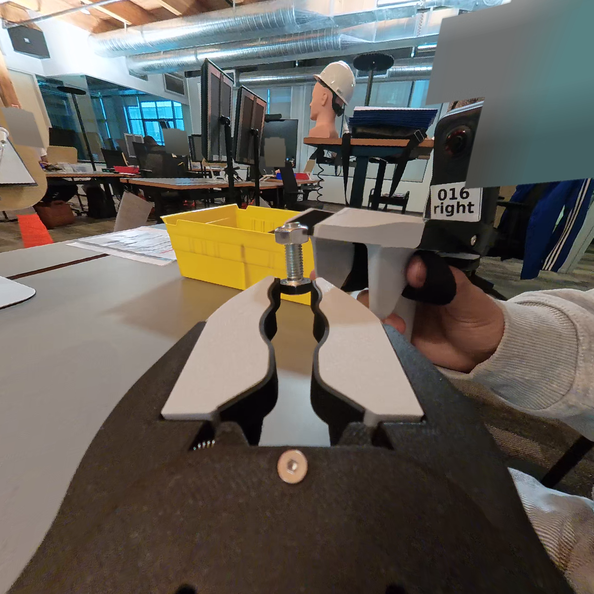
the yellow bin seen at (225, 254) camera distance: 377 millimetres.
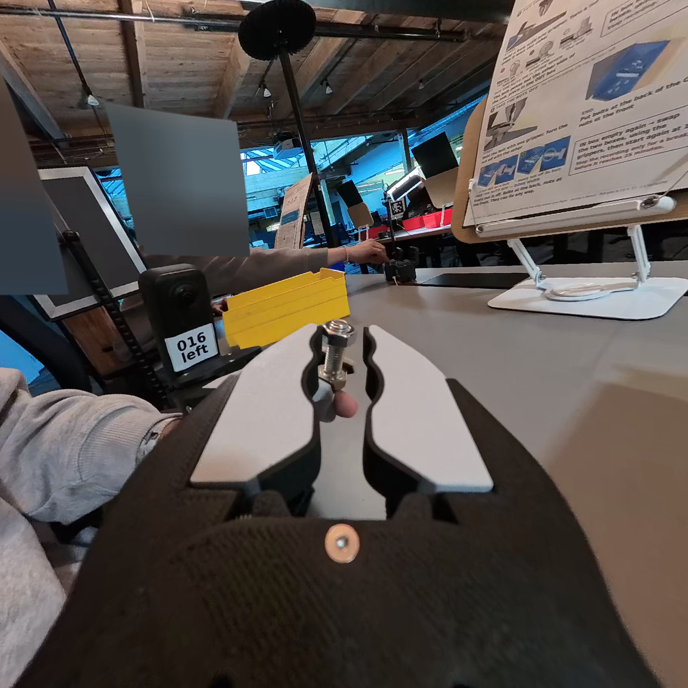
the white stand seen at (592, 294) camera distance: 443 millimetres.
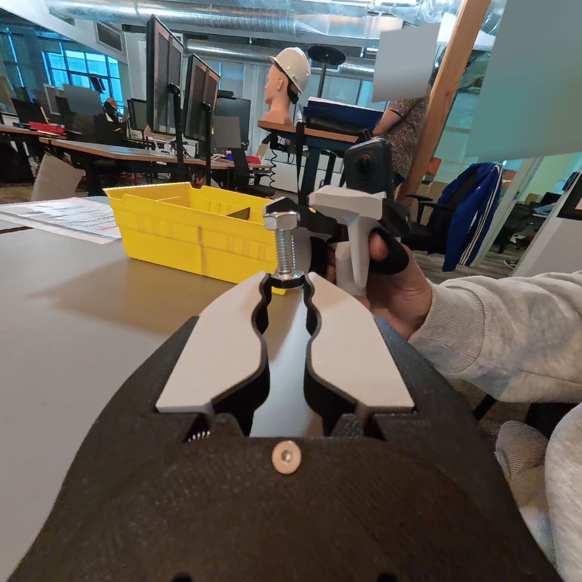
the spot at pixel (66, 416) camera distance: 172 millimetres.
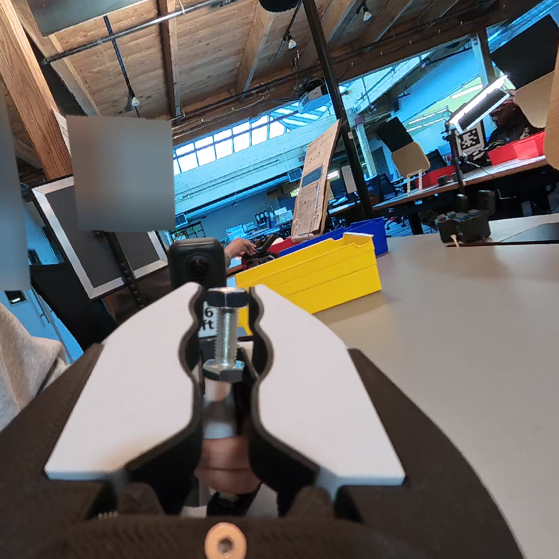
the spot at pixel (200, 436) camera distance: 74 millimetres.
